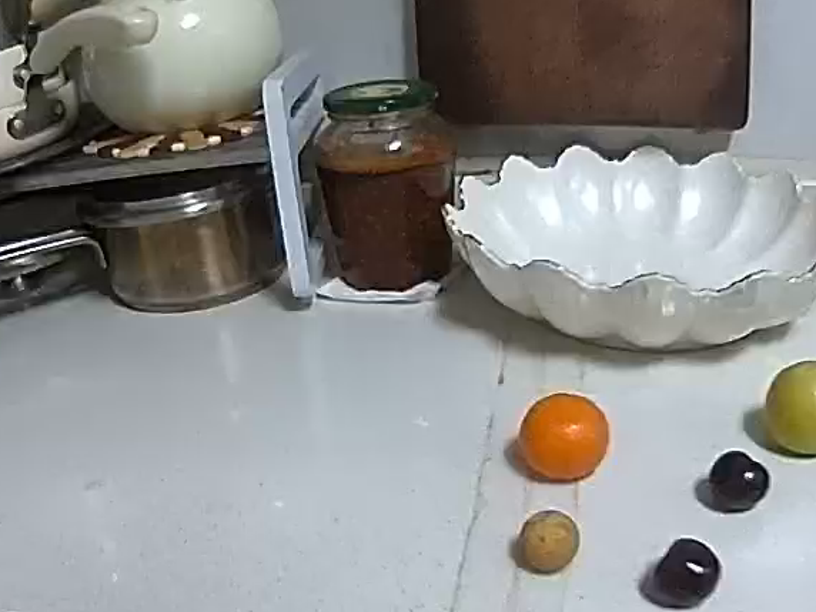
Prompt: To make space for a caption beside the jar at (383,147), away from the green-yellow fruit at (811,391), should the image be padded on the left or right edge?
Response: Left

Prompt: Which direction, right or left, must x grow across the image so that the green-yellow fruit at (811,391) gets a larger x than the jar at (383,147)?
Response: Right

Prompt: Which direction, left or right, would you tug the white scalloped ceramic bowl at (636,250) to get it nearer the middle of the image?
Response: Left

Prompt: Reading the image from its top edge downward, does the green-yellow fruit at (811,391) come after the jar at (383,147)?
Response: Yes

